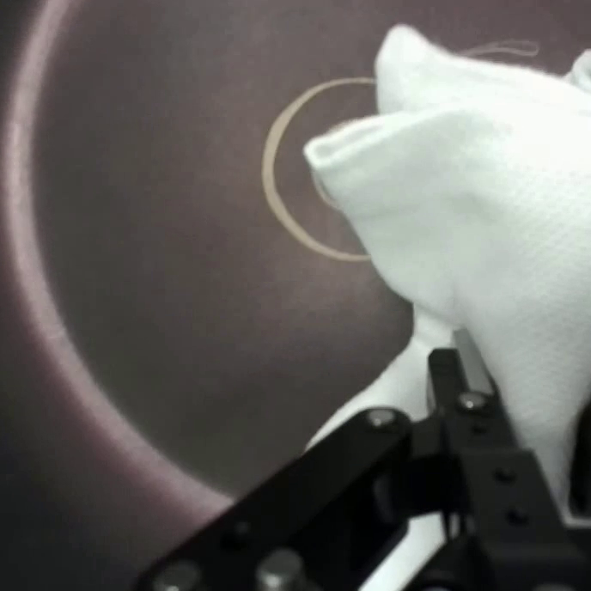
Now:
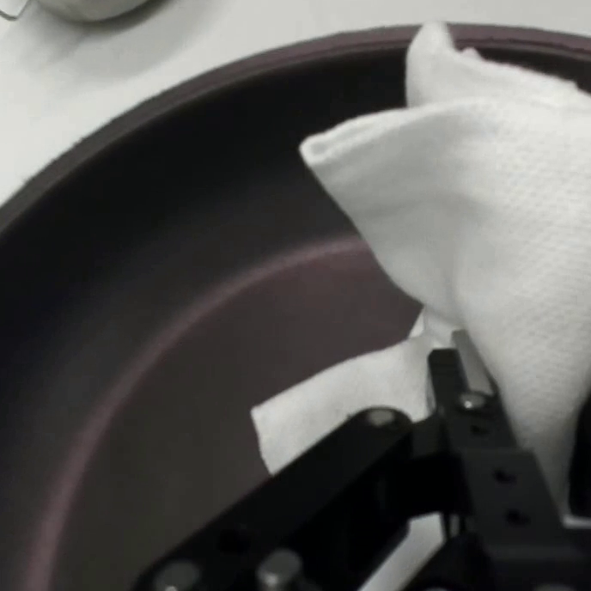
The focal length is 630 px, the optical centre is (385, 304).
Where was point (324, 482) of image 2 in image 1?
on the gripper
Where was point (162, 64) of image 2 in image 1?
out of view
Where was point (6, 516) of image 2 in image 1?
out of view
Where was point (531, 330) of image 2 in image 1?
moved
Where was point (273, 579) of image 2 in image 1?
on the gripper
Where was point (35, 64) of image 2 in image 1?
out of view
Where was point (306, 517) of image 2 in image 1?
on the gripper
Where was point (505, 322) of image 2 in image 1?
moved
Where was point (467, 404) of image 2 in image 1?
on the gripper
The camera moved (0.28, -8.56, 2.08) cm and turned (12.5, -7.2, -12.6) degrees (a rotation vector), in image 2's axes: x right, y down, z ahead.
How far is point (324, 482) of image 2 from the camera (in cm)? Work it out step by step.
Same point in image 1: it moves with the camera, so can't triangulate
Depth ≈ 10.3 cm
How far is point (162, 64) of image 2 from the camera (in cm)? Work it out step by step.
Same point in image 1: out of view, so can't triangulate
Depth ≈ 26.3 cm
